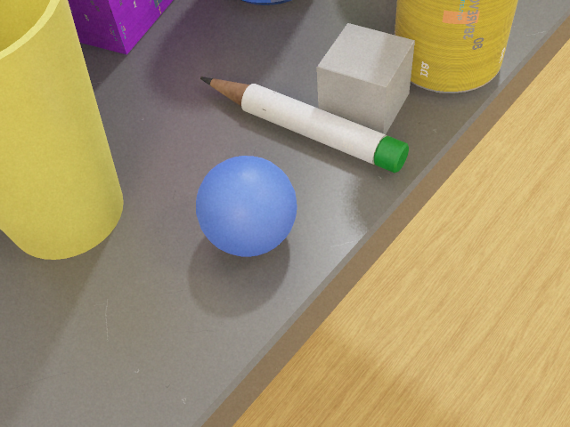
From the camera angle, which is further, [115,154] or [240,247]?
[115,154]

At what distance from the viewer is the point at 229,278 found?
10.14 inches

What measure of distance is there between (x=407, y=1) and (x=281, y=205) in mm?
113

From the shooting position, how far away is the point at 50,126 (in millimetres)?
211

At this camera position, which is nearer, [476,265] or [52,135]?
[52,135]

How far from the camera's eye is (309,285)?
0.831 feet

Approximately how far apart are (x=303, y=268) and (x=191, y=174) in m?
0.072

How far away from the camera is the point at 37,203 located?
0.233 meters

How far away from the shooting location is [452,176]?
1.098 m

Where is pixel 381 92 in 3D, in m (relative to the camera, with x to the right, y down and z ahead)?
(0.041, -0.051, 0.273)

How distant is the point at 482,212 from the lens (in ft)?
3.446

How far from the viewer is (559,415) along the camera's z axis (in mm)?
849

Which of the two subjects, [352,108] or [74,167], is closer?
[74,167]

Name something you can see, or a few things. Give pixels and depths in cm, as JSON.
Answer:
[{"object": "ball", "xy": [246, 205], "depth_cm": 23.4}, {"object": "marker", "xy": [315, 124], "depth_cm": 28.7}]

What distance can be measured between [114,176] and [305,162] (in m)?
0.084

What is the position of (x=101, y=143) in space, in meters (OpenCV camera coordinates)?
(-0.071, -0.027, 0.246)

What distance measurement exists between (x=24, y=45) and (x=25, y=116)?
0.024 meters

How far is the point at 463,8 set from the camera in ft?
0.872
